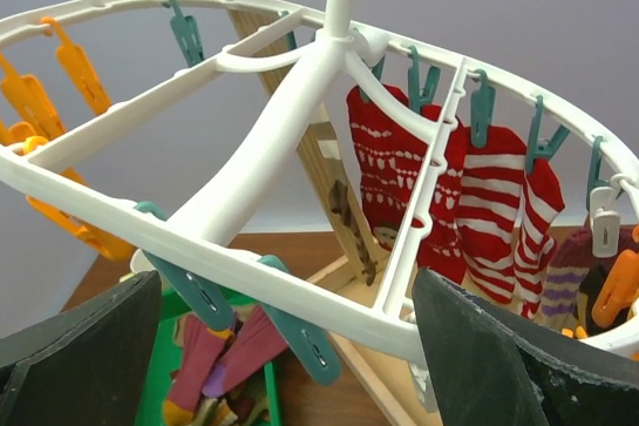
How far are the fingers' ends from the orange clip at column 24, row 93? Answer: 23.9 centimetres in a straight line.
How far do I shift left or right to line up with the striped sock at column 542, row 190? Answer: Maybe 22.3 centimetres right.
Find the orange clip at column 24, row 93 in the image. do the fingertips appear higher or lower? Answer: The fingertips are lower in the image.
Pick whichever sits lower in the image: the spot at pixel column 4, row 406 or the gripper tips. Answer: In the image, the spot at pixel column 4, row 406 appears lower than the gripper tips.
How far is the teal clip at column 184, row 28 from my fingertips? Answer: That's about 34.1 centimetres.
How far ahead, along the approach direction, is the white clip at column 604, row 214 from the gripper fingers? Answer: The white clip at column 604, row 214 is 10.8 centimetres ahead.
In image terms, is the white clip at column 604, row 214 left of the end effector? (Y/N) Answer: N
